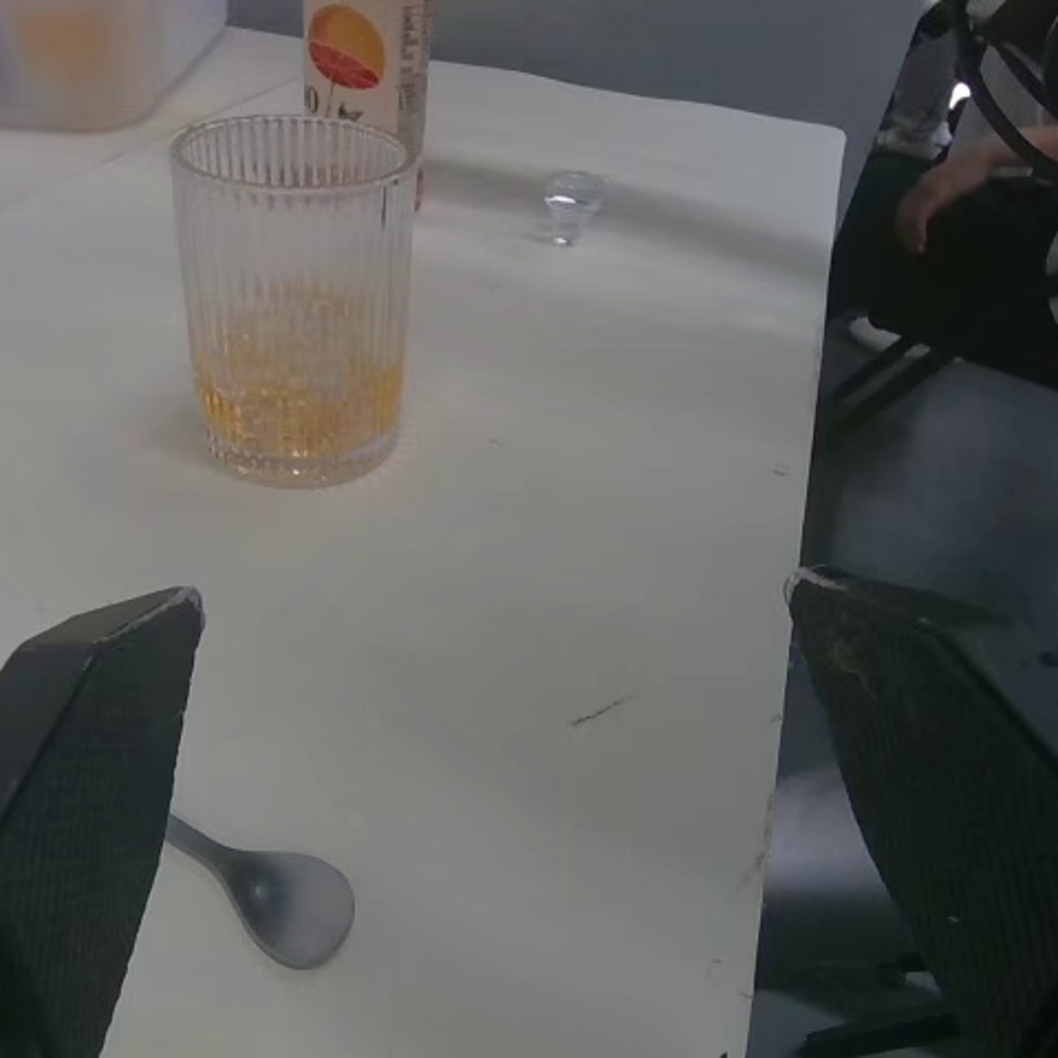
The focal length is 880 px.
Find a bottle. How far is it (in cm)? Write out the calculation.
Pixel: (366, 45)
Endpoints: (305, 78), (426, 78)
Size in pixels = 426 - 305 = 121 px
Real size ≈ 5.7 cm
Distance = focal length * real size / size in pixels = 880 * 5.7 / 121 = 41.5 cm
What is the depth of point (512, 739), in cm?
21.3
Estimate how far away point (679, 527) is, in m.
0.280
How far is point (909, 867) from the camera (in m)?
0.079
